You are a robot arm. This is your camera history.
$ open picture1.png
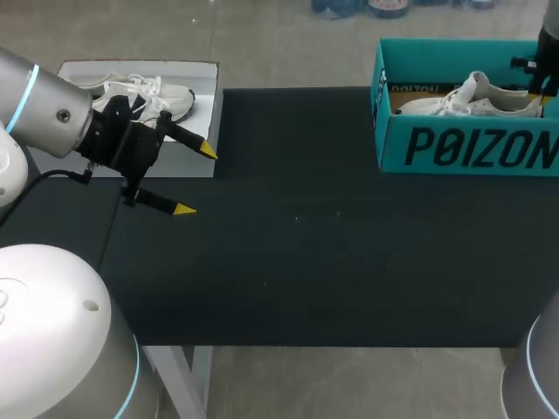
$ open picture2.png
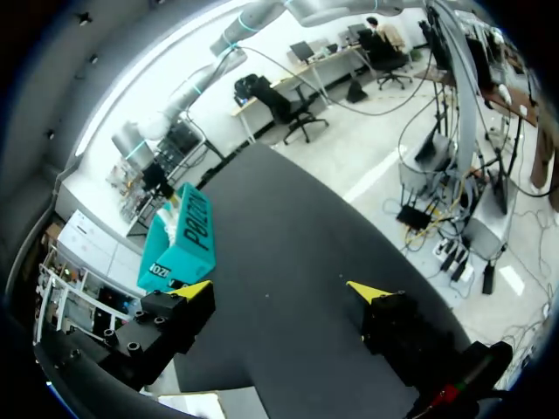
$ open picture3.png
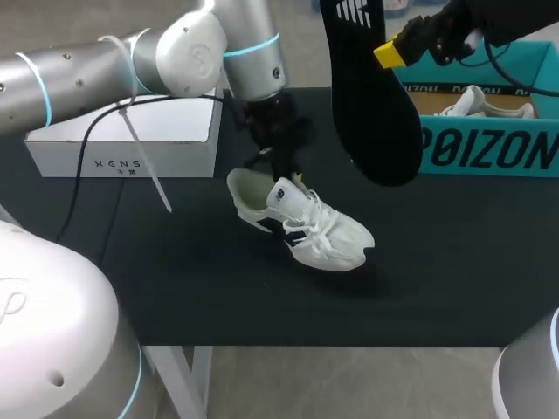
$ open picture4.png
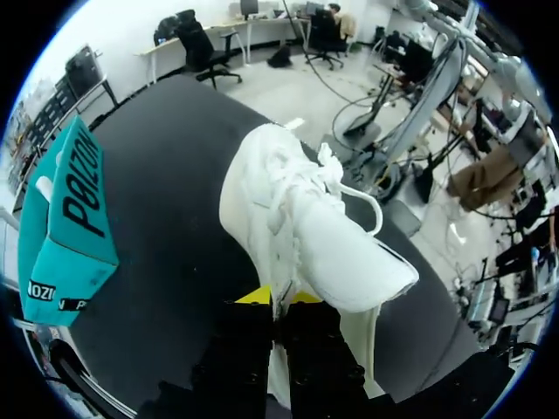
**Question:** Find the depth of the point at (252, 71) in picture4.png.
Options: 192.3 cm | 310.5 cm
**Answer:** 192.3 cm

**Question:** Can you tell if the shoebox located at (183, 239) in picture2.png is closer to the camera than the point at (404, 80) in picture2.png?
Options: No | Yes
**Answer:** Yes

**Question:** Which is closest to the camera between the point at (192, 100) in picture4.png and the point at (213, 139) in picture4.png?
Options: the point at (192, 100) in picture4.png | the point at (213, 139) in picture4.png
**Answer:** the point at (213, 139) in picture4.png

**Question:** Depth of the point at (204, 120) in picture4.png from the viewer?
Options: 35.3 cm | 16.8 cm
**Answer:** 35.3 cm

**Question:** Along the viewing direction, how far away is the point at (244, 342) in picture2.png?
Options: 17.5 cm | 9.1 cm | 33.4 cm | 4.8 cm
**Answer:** 33.4 cm

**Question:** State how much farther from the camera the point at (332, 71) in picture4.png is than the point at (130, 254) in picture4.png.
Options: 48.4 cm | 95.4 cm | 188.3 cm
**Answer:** 188.3 cm

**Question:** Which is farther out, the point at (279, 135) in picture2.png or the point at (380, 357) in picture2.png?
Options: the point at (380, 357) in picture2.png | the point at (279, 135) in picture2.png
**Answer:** the point at (279, 135) in picture2.png

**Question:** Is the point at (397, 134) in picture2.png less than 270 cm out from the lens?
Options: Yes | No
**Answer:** Yes

